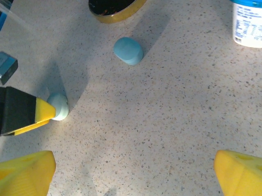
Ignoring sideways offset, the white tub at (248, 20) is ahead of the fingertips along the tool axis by 13.4 centimeters.
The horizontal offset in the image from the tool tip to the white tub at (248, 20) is 13.0 centimeters right.
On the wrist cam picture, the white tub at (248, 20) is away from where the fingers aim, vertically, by 7.4 centimeters up.
